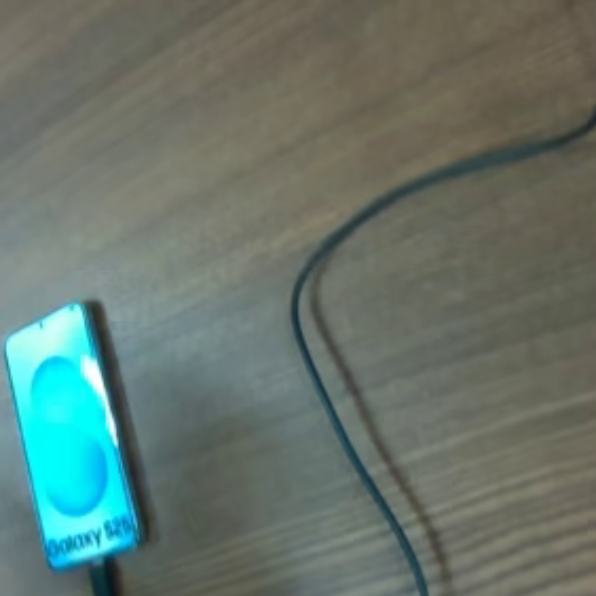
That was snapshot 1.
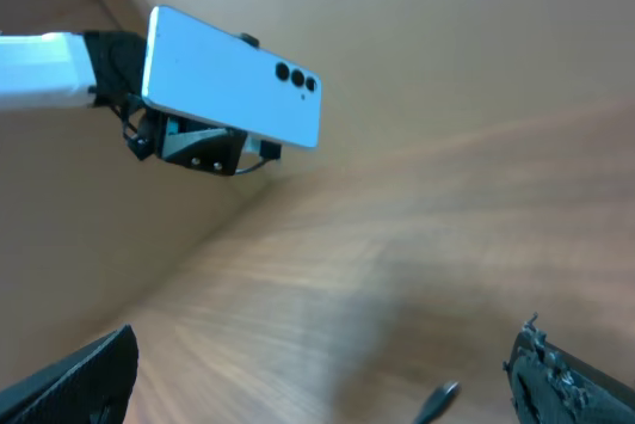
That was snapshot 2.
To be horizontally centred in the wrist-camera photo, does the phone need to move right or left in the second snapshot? Right.
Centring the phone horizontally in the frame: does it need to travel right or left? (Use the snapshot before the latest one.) Right.
